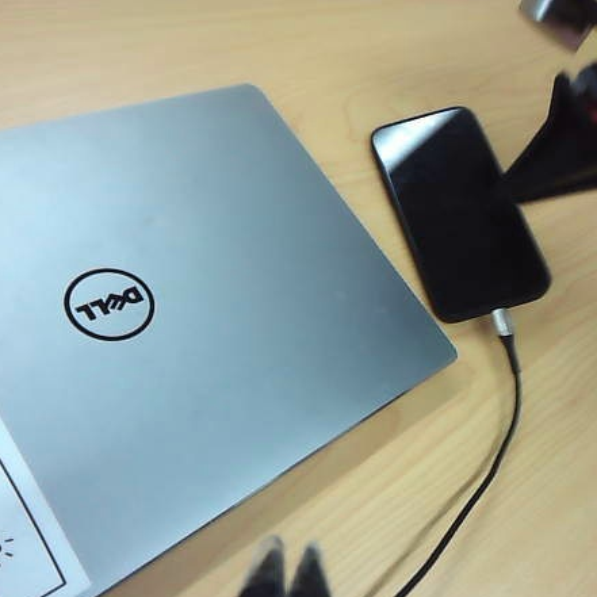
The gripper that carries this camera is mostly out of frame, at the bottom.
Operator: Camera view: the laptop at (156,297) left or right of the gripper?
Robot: Left, as far as I can tell.
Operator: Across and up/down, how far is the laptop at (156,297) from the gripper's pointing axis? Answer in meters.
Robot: It's 0.090 meters left and 0.058 meters down in the gripper's frame.
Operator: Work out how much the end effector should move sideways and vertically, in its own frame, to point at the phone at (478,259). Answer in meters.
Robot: Aligning the claw with the phone at (478,259) in gripper coordinates takes 0.095 meters right and 0.088 meters down.
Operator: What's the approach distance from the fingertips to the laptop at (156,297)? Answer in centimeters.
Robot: 21.1 centimeters.
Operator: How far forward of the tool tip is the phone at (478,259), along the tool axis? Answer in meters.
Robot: Approximately 0.332 meters.
